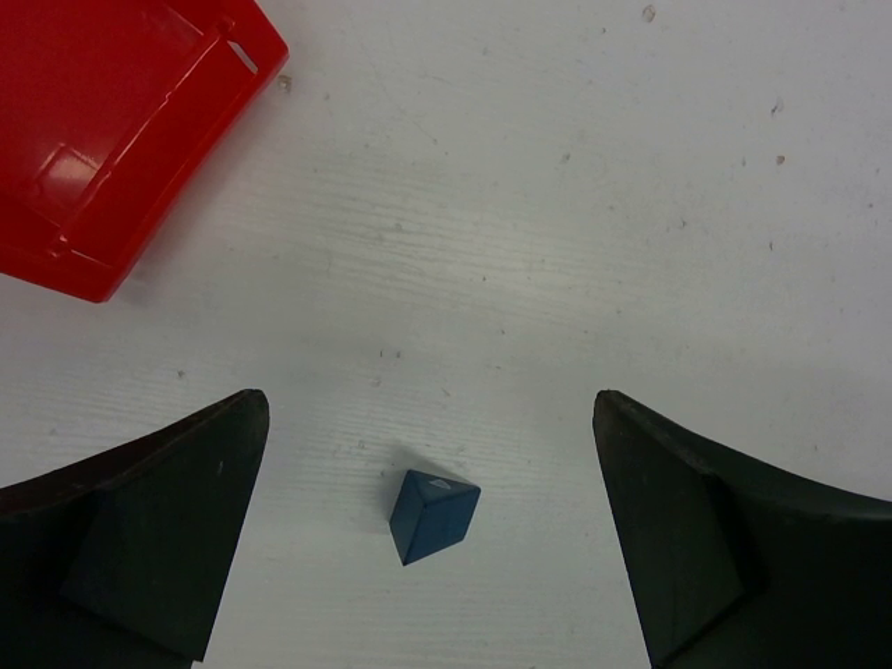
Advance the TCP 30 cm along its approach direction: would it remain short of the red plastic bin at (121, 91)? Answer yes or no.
No
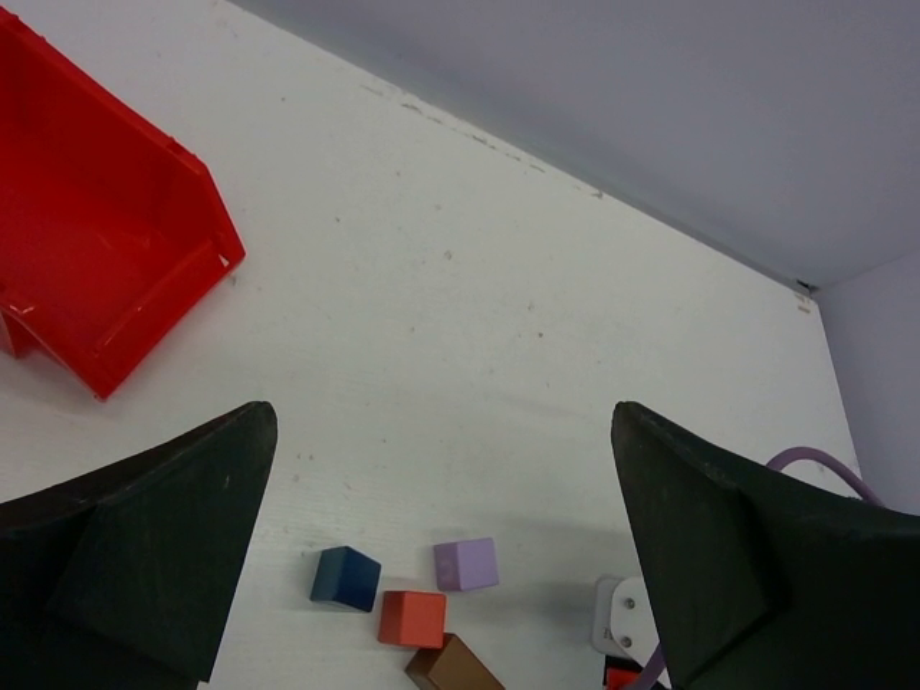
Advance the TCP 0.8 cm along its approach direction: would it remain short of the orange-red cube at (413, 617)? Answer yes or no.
Yes
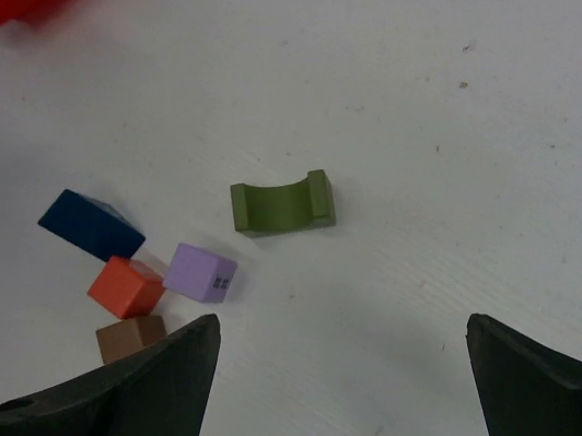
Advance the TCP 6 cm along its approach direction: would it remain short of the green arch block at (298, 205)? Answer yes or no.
Yes
